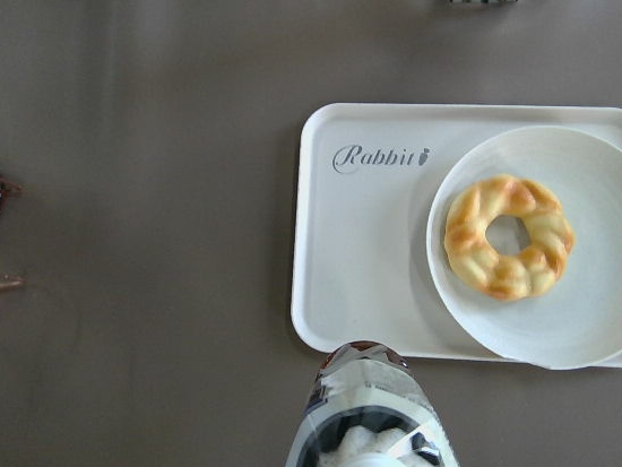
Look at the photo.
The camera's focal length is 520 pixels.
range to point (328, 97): 495 mm.
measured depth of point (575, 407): 424 mm.
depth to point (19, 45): 541 mm.
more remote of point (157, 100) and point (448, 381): Point (157, 100).
